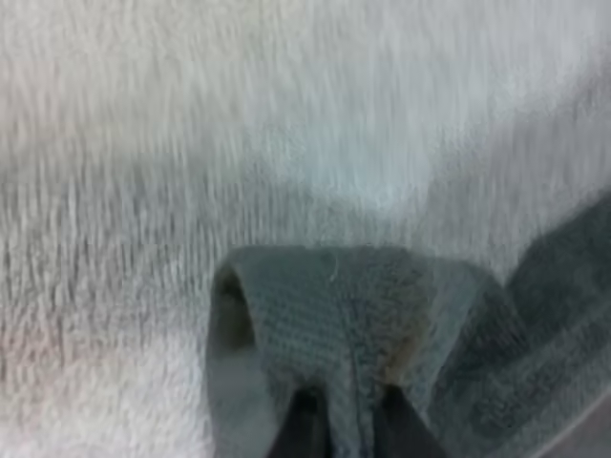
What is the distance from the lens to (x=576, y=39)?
0.201 metres

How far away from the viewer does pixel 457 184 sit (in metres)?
0.170

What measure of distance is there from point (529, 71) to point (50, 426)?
0.177 meters

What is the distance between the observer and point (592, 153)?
210 mm

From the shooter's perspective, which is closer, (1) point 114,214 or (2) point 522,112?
(1) point 114,214

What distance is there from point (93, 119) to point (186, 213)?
0.031m

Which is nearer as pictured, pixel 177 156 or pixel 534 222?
pixel 177 156

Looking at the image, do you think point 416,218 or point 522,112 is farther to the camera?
point 522,112

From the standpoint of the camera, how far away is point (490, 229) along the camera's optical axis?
0.179 m

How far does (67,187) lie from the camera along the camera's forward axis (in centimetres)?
13.4

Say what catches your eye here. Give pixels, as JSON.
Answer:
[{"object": "cloth", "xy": [333, 316]}]

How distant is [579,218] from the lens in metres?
0.194

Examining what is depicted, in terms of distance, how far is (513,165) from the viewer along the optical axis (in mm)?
184

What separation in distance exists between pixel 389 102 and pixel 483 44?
0.129 feet

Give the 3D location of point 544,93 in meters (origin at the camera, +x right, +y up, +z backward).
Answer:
(0.078, 0.050, -0.200)

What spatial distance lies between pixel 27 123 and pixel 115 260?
37mm

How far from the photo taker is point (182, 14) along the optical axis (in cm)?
13.9

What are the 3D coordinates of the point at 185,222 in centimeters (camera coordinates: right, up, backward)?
(-3.3, 0.4, -14.9)
